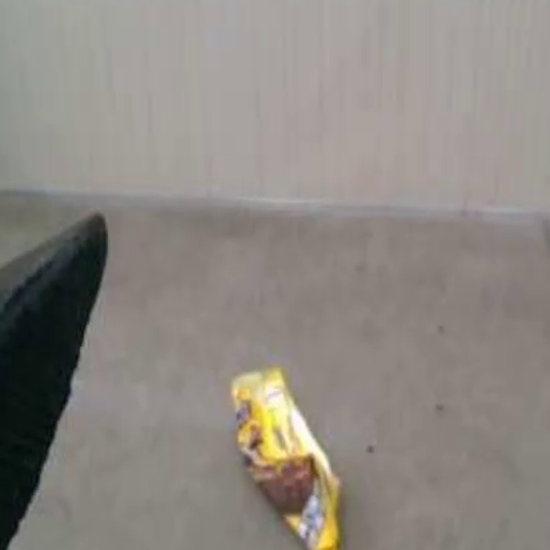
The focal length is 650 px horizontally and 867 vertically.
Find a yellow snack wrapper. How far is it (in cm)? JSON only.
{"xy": [285, 457], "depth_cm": 64.3}
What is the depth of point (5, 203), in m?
1.20
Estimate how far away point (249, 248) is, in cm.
105.8
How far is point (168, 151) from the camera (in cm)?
118.3
